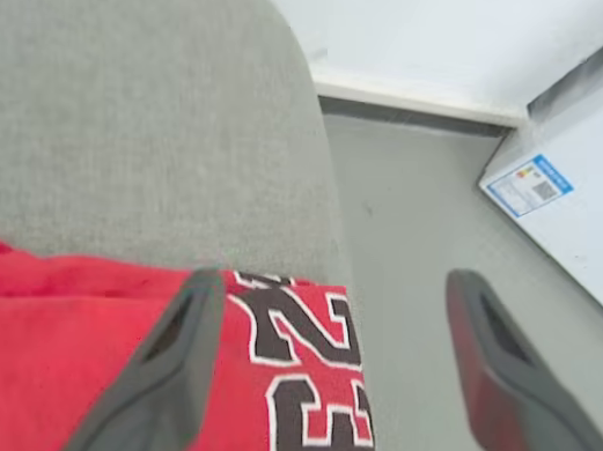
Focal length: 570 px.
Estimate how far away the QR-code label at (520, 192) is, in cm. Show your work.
True span ≈ 8.3 cm
Endpoints: (501, 203), (556, 172)
Span in the image = √((556 − 501)² + (203 − 172)²) = 63 px
Distance = focal length × true span ÷ span in the image = 570 × 8.3 ÷ 63 = 75.1 cm
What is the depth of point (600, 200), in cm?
69.3
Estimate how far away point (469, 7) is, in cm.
60.6
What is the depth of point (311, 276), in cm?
28.3
